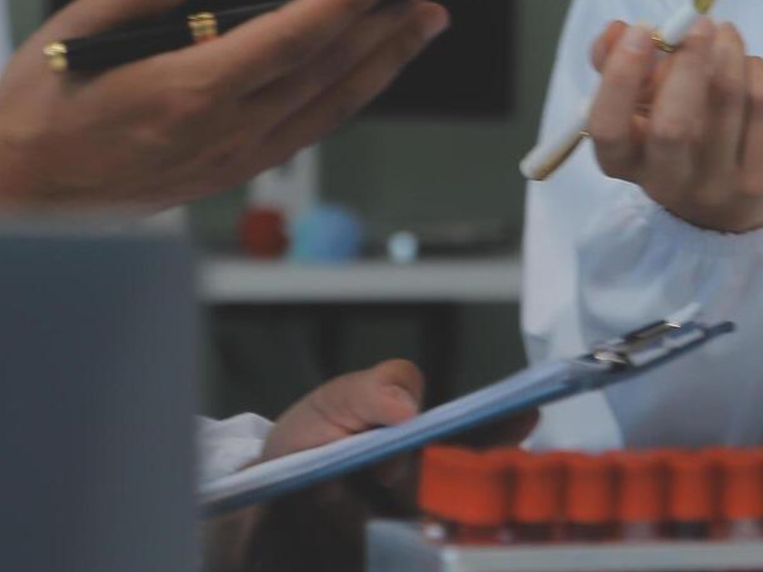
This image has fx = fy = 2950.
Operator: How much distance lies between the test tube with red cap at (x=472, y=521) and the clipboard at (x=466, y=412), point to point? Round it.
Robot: approximately 11 centimetres
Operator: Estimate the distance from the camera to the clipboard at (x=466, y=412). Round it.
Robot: approximately 120 centimetres
